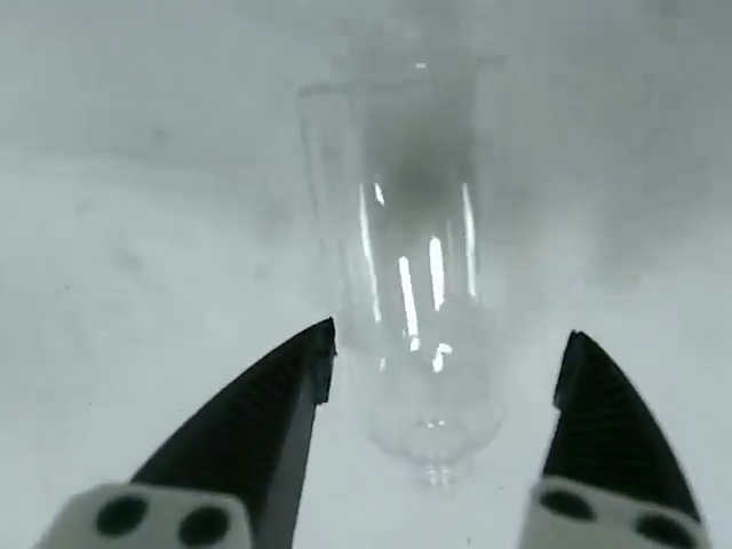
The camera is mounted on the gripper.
Q: Tell me the distance between the camera and the spot at pixel (228, 313).
A) 18.0 cm B) 10.0 cm
A: A
Q: What is the Euclidean distance between the spot at pixel (692, 294) and the spot at pixel (291, 319)?
A) 22.7 cm B) 12.9 cm
A: B
Q: For my depth test, please say which of the spot at pixel (193, 389) and the spot at pixel (692, 294) is the farther object.
A) the spot at pixel (193, 389) B) the spot at pixel (692, 294)
A: A
Q: What's the camera's distance to the spot at pixel (442, 293)?
A) 7.7 cm B) 16.8 cm C) 36.8 cm
A: B
Q: How far do you reckon the spot at pixel (49, 169) is from the spot at pixel (228, 313)?
A) 4.4 cm B) 7.4 cm
A: B
Q: So how far away from us is the spot at pixel (229, 372) in this picture?
A) 8.7 cm B) 18.9 cm
A: B
Q: Depth reading at the spot at pixel (291, 319)?
A) 29.3 cm B) 47.9 cm C) 17.9 cm
A: C
Q: Checking: how far is the spot at pixel (49, 169) from my camera right now?
A) 11.4 cm B) 17.0 cm
A: B
